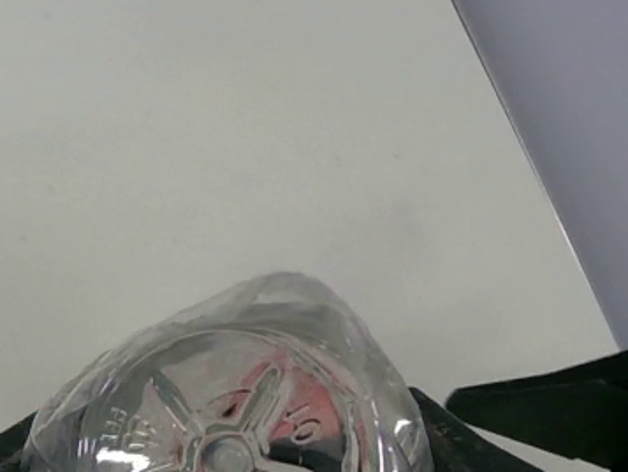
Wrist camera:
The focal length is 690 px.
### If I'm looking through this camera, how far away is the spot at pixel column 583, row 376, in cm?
Measured from the camera, the spot at pixel column 583, row 376 is 26.2 centimetres away.

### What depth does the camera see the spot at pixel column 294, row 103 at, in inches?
Relative to the camera, the spot at pixel column 294, row 103 sits at a depth of 22.3 inches.

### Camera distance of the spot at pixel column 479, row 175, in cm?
In camera coordinates, the spot at pixel column 479, row 175 has a depth of 66.4 centimetres.

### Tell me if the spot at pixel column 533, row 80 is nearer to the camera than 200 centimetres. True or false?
true

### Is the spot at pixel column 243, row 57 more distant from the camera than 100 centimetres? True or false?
false

